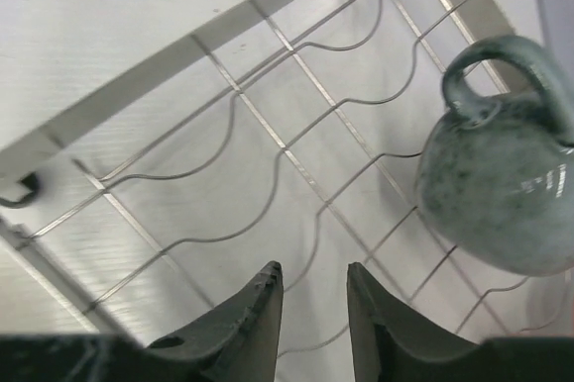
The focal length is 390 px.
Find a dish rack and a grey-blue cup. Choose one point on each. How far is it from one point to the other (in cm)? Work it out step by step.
Dish rack: at (181, 187), depth ≈ 23.1 cm
Grey-blue cup: at (525, 178), depth ≈ 16.7 cm
Difference across the image ≈ 17.2 cm
Depth difference = 23.1 - 16.7 = 6.4 cm
Total distance = sqrt(difference across the image^2 + depth difference^2) = sqrt(17.2^2 + 6.4^2) = 18.4 cm
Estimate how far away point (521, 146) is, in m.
0.17
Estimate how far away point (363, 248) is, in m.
0.27
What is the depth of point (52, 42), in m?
0.21
